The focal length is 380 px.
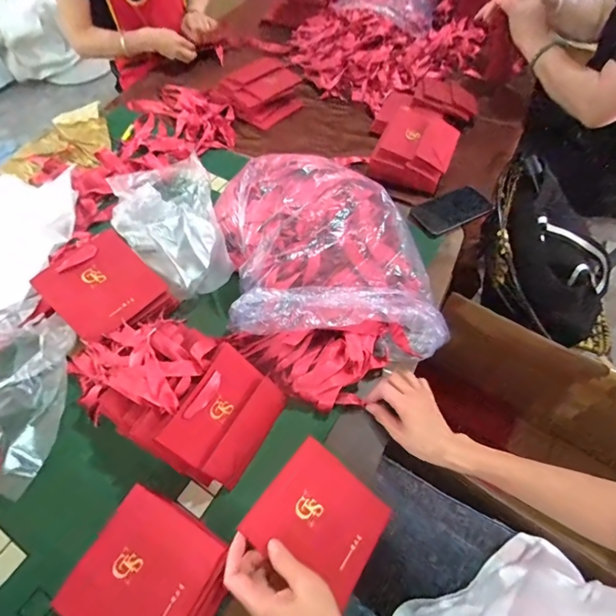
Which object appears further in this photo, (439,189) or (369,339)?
(439,189)

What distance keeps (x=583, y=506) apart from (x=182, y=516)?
45.5cm

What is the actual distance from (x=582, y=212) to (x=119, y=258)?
1080 mm

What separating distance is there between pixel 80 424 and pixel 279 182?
45.4 centimetres

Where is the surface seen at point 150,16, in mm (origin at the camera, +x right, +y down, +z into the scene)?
(-419, -777, 1010)

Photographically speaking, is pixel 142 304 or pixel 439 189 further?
pixel 439 189

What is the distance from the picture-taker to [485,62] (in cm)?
107.8

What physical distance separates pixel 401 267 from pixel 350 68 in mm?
679

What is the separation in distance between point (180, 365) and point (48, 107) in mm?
1911

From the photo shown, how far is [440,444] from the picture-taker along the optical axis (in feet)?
1.55

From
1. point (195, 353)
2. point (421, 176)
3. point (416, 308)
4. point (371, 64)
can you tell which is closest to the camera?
point (195, 353)

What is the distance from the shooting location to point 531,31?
831 millimetres

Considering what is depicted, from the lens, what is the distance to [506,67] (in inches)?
39.58

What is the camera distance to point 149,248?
66.0 cm

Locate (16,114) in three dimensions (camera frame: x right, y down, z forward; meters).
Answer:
(-1.316, -0.874, 1.711)

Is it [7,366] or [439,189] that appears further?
[439,189]

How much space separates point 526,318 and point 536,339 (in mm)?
55

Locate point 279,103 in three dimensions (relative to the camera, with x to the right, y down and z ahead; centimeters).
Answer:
(-6.7, -48.7, 90.3)

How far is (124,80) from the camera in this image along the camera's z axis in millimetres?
1163

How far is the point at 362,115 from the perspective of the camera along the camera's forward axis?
907mm

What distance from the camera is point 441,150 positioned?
73.9 centimetres

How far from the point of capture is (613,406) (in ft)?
2.65

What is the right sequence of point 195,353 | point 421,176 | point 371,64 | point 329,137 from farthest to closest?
point 371,64
point 329,137
point 421,176
point 195,353
